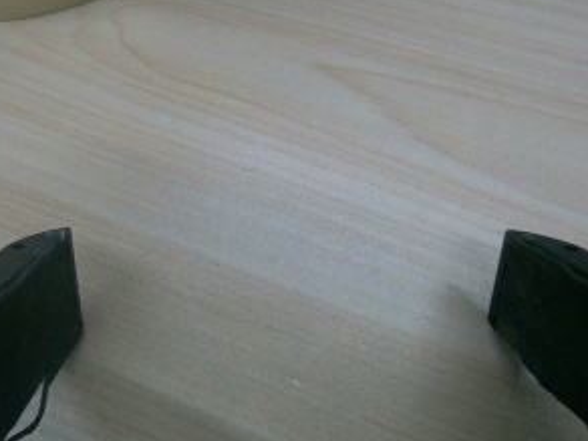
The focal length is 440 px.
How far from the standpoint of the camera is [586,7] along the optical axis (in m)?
0.155

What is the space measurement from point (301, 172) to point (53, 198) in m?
0.064

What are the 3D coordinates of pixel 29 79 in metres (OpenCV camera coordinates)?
(-0.079, -0.042, 0.122)

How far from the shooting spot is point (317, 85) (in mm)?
130

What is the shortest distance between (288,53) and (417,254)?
72 mm

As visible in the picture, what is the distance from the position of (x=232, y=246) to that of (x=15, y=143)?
6.8 cm

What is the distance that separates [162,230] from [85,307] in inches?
0.98

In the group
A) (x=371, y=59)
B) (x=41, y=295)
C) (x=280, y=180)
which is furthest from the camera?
(x=371, y=59)

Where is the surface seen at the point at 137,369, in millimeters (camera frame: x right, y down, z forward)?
(-33, 32, 90)

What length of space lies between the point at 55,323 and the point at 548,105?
139 mm

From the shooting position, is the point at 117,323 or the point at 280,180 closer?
the point at 117,323

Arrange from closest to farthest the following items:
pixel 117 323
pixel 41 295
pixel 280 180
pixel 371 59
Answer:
pixel 41 295 → pixel 117 323 → pixel 280 180 → pixel 371 59

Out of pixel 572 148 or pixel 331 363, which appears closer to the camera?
pixel 331 363

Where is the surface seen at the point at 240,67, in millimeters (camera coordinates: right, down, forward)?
(-16, -46, 131)

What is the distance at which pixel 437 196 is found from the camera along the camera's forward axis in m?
0.116

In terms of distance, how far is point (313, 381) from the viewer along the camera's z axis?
0.304 ft

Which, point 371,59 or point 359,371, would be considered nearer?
point 359,371

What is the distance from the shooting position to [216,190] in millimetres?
111

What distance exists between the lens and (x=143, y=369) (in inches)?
3.54

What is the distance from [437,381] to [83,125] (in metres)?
0.109

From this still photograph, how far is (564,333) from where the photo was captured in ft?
0.243

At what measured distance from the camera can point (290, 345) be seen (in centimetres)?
9.6

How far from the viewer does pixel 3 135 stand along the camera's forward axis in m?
0.112
